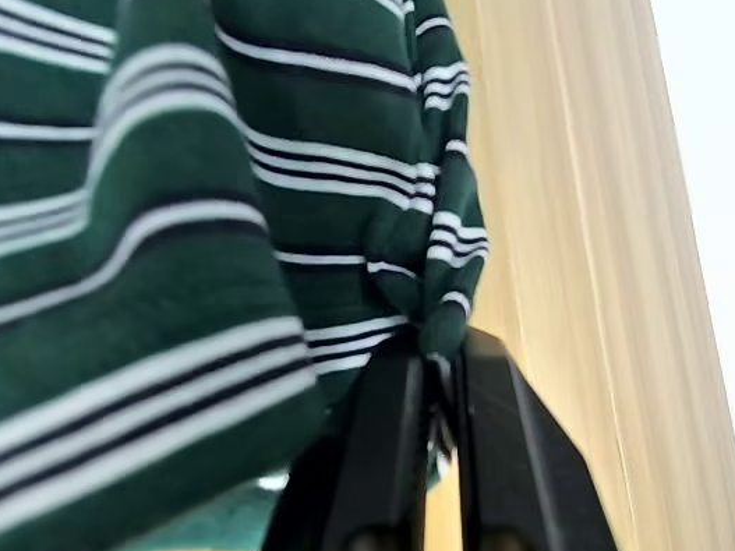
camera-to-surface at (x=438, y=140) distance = 11.3 cm
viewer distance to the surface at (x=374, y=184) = 10.8 cm
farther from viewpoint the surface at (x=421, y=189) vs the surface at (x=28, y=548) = the surface at (x=421, y=189)
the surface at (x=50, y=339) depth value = 8.3 cm
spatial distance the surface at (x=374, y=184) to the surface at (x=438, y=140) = 2.2 cm
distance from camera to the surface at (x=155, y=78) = 9.4 cm
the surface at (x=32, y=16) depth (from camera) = 10.4 cm
